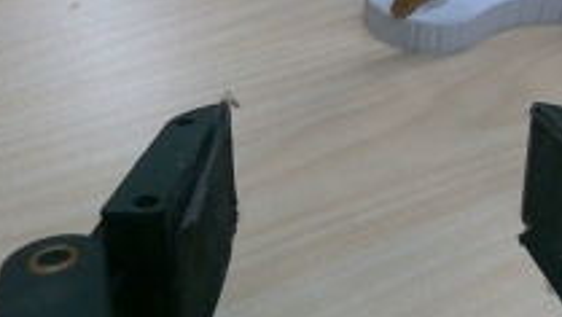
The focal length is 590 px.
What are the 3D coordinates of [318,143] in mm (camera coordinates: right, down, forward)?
(14, -5, 208)

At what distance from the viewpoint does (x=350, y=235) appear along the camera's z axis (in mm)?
180

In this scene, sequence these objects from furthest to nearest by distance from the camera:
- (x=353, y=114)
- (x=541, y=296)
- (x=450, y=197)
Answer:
(x=353, y=114) > (x=450, y=197) > (x=541, y=296)

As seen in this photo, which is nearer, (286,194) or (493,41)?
(286,194)

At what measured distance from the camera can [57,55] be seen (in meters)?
0.25

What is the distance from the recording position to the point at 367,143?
0.21 meters

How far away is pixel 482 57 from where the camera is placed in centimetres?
24.2

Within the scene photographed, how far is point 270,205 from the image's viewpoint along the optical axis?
0.19m

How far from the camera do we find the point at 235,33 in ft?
0.85

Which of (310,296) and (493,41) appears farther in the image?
(493,41)

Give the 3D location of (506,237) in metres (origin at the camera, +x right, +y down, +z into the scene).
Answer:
(0.070, 0.024, 0.177)

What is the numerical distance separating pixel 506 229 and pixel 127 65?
160 millimetres

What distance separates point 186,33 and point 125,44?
27 millimetres

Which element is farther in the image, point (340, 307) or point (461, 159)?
point (461, 159)

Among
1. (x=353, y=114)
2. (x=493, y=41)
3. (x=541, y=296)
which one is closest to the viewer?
(x=541, y=296)

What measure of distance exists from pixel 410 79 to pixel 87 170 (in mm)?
125

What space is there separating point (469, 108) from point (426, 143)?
0.091 feet

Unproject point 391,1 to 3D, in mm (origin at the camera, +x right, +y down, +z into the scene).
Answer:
(49, -69, 250)

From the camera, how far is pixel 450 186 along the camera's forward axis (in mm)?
192

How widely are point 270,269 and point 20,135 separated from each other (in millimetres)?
107

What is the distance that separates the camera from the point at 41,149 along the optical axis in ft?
0.69

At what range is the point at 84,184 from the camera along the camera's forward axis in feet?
0.65

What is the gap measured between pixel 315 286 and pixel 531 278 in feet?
0.20
